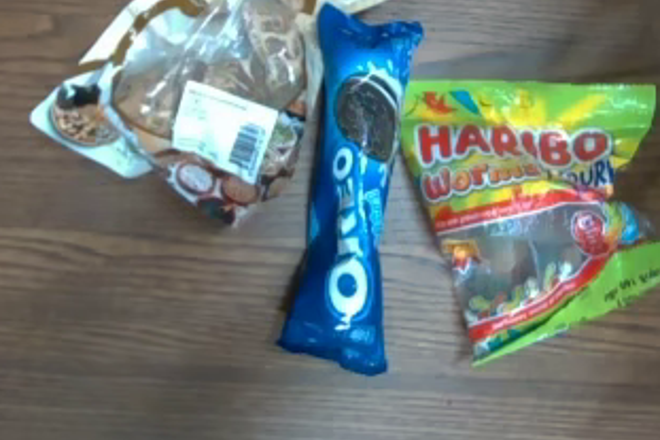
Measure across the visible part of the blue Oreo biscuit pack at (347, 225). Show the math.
Real size ≈ 18.1 cm
Edges: (331, 359), (372, 26)
Size in the image = √((372 - 331)² + (359 - 26)²) = 336 px
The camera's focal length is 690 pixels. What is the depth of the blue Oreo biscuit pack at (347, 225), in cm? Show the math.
Depth = focal length × real size / size in the image = 690 × 18.1 / 336 = 37.2 cm
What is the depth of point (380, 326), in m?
0.37
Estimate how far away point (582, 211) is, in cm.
37.1
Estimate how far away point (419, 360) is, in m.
0.40
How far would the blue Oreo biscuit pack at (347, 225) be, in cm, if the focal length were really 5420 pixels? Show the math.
Depth = focal length × real size / size in the image = 5420 × 18.1 / 336 = 292.0 cm
